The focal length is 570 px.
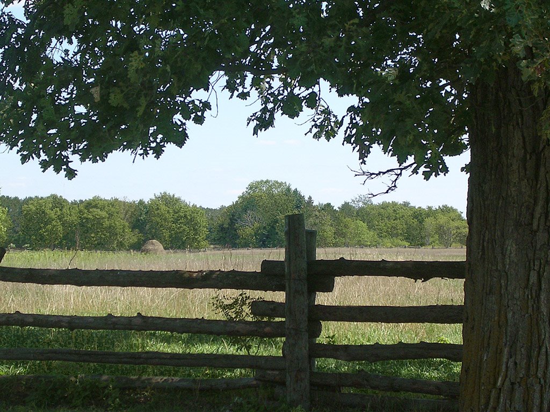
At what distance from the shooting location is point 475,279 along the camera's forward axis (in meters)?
3.95

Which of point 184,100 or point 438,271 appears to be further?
point 438,271

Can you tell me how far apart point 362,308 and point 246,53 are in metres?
2.60

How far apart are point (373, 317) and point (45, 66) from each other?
3.51 m

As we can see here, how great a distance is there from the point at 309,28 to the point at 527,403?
2.82 metres

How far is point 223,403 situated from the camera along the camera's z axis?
5.42 metres

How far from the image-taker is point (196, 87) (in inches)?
136

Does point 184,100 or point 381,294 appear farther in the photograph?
point 381,294

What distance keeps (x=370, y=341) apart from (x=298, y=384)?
92.3 inches

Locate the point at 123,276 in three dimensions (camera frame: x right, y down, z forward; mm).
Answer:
(-1491, 691, 5605)

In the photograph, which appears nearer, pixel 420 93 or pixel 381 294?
pixel 420 93

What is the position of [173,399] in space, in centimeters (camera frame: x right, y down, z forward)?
(-98, 188, 549)

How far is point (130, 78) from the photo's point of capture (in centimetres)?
338

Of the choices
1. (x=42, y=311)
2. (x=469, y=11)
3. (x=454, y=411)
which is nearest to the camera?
(x=469, y=11)

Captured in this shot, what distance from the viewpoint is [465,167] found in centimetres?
509

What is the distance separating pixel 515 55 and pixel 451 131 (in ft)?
3.36

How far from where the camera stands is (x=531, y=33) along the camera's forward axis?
2.94m

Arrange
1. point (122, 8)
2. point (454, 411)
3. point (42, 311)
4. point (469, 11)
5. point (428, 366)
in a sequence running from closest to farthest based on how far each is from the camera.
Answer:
point (469, 11)
point (122, 8)
point (454, 411)
point (428, 366)
point (42, 311)

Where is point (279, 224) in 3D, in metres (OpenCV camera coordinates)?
(0.64, 2.58, 79.19)

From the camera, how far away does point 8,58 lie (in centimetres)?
419

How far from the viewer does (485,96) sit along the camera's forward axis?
155 inches

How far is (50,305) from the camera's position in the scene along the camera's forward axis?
8.98 metres

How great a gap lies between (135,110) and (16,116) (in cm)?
83
